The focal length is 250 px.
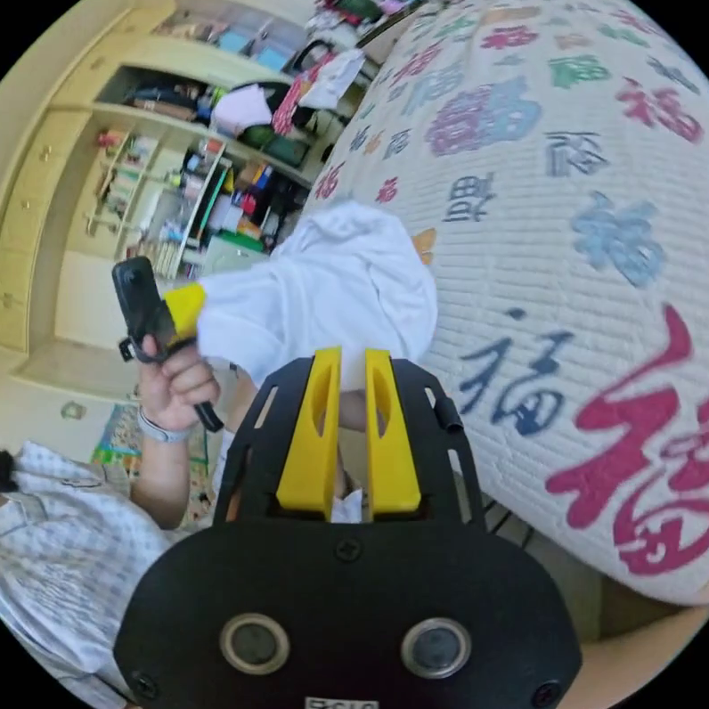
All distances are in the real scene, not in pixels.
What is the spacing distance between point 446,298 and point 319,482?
23.2 centimetres

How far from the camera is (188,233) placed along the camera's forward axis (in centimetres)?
169.0

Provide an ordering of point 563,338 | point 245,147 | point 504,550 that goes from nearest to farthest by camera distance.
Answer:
point 504,550
point 563,338
point 245,147

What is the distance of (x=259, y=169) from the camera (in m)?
1.753

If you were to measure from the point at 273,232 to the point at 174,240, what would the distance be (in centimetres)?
102.6

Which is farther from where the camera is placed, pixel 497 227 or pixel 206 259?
pixel 206 259

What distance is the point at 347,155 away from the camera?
1.811 ft

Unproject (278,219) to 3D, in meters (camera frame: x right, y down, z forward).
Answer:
(-0.820, -1.456, 2.414)

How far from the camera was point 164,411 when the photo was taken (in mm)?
238

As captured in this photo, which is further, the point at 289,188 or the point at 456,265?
the point at 289,188

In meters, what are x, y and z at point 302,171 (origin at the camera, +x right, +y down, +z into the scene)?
(-0.479, -1.689, 1.934)

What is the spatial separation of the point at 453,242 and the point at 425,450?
0.830 ft

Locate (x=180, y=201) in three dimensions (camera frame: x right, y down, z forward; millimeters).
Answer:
(-1645, -1448, 1774)

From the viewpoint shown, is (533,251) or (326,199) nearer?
(533,251)

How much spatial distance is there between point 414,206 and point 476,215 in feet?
0.360

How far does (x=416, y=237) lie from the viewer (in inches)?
11.83

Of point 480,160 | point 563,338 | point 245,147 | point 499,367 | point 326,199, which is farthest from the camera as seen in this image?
point 245,147

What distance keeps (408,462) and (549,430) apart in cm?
15.6

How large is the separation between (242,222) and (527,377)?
2.617 meters

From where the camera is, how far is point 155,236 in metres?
1.758

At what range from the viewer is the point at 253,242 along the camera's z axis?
214.8 centimetres

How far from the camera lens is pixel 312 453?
70 millimetres

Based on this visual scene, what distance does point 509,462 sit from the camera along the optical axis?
0.559ft
